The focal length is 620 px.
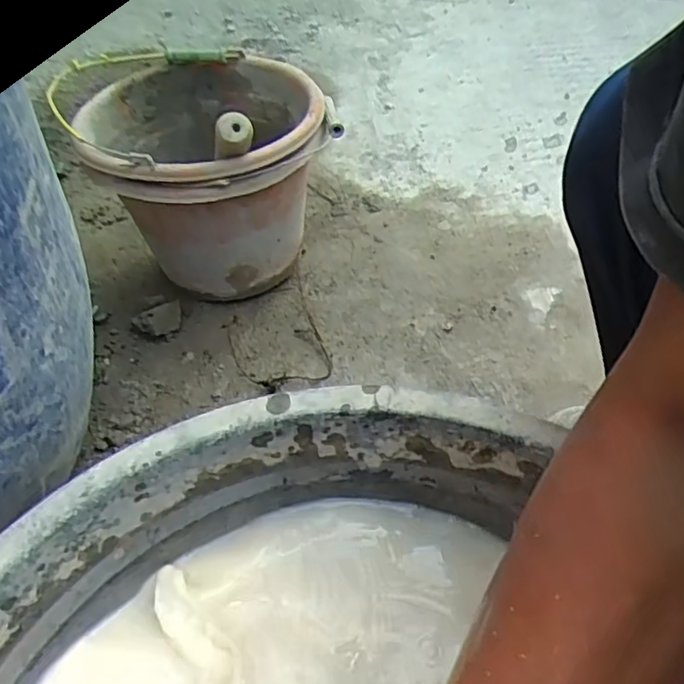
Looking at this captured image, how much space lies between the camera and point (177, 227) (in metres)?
0.716

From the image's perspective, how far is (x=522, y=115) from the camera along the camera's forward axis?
1.079 metres

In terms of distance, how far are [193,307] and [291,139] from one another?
275 millimetres

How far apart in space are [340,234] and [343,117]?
0.355m

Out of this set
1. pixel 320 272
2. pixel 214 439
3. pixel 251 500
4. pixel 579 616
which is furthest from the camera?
pixel 320 272

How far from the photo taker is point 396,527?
0.464 m

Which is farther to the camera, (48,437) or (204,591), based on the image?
(48,437)

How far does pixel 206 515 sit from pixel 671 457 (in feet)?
1.025

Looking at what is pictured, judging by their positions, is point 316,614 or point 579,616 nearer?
point 579,616

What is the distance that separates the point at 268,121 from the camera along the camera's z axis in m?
0.910

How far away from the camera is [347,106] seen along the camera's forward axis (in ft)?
3.915

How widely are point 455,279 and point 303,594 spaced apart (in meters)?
0.512

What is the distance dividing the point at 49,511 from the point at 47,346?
0.444 feet

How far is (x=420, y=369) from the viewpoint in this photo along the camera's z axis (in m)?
0.737

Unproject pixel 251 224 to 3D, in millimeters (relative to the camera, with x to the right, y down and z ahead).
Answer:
(-106, -137, 725)

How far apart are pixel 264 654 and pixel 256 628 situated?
0.059ft

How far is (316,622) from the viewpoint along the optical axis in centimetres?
43.3

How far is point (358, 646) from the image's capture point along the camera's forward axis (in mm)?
423

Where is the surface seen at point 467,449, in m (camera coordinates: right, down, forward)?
(0.086, 0.074, 0.425)

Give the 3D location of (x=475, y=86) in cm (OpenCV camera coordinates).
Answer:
(25.6, -48.9, 118.4)

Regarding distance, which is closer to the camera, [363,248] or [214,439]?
[214,439]

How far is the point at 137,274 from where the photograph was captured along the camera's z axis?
0.922 m

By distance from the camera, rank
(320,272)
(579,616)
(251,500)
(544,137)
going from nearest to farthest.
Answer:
(579,616) < (251,500) < (320,272) < (544,137)
